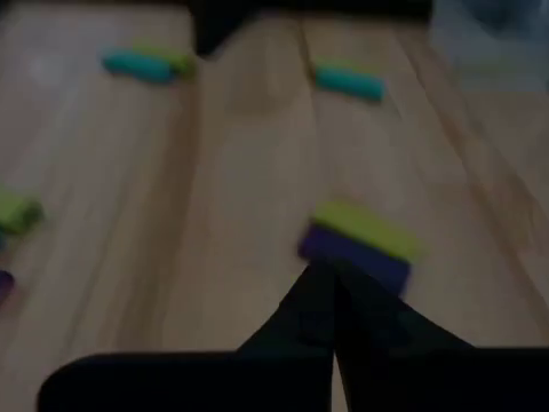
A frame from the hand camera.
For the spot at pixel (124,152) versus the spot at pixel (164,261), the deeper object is the spot at pixel (124,152).
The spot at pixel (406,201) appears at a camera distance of 30.1 centimeters.
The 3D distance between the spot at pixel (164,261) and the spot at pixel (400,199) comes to 19.1 centimeters.
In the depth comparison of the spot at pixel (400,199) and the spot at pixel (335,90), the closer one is the spot at pixel (400,199).
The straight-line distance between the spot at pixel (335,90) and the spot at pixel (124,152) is 23.1 centimeters.
